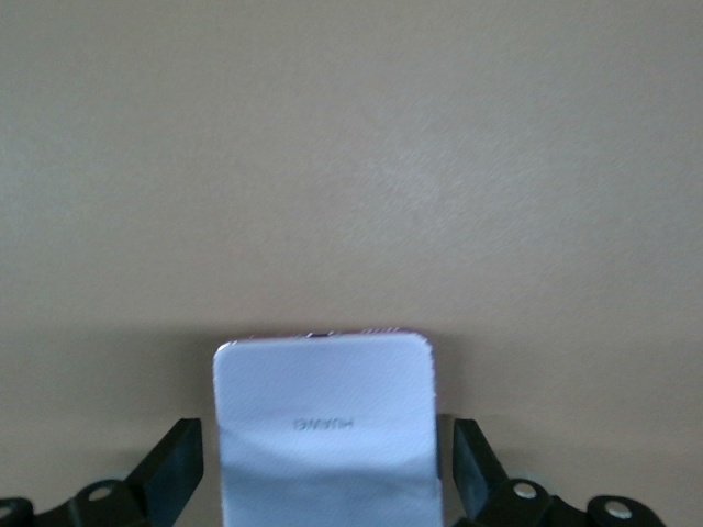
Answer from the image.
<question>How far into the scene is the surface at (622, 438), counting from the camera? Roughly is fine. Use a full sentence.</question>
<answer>The distance from the camera to the surface at (622, 438) comes out to 6 inches.</answer>
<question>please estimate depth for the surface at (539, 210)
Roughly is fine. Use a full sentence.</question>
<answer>Looking through the camera, the surface at (539, 210) is about 6 inches away.</answer>
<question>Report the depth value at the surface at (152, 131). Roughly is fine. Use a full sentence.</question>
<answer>Measured from the camera, the surface at (152, 131) is 6 inches away.</answer>
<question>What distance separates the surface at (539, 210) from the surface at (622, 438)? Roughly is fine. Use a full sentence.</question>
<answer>Taking depth into account, the surface at (539, 210) and the surface at (622, 438) are 3 inches apart.</answer>
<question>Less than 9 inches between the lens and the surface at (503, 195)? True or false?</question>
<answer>True.</answer>
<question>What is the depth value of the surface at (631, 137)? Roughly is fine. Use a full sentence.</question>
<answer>The z-distance from the camera to the surface at (631, 137) is 6 inches.</answer>
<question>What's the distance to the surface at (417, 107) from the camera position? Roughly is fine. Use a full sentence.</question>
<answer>From the lens, the surface at (417, 107) is about 6 inches away.</answer>
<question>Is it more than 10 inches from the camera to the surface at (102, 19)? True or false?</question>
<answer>False.</answer>
